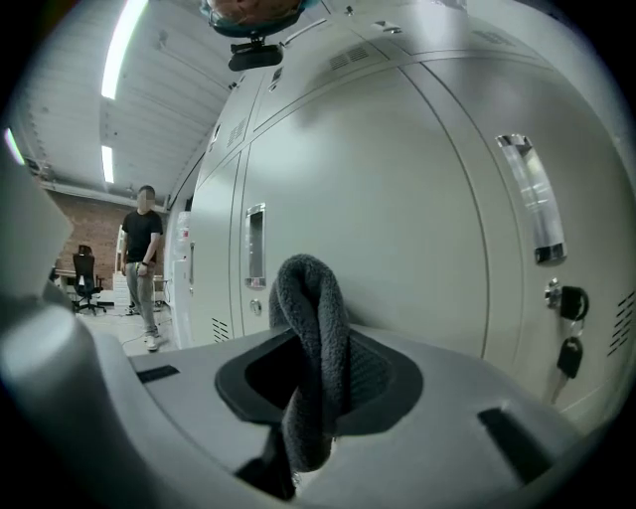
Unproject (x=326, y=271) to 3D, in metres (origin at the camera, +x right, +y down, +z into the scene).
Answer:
(0.005, 0.014, 0.097)

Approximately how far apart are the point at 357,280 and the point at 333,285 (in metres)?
0.03

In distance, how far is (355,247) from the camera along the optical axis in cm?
12.0

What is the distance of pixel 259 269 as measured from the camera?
0.576 ft

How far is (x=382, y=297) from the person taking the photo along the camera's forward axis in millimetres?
106

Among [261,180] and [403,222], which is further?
[261,180]

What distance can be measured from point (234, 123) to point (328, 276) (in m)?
0.48

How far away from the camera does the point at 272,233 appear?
0.556ft

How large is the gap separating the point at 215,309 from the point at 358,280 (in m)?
0.27

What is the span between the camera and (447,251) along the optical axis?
0.09m

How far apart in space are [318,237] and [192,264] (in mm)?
373

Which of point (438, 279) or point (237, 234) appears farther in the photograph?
point (237, 234)

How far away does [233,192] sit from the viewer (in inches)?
9.19

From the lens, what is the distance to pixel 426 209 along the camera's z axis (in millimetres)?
94

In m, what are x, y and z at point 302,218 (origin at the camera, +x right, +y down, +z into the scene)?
(-0.016, -0.033, 0.150)

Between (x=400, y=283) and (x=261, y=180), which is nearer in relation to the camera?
(x=400, y=283)

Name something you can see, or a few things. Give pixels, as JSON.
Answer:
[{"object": "standing person", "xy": [142, 254]}]

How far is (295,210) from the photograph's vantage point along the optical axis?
0.509 feet
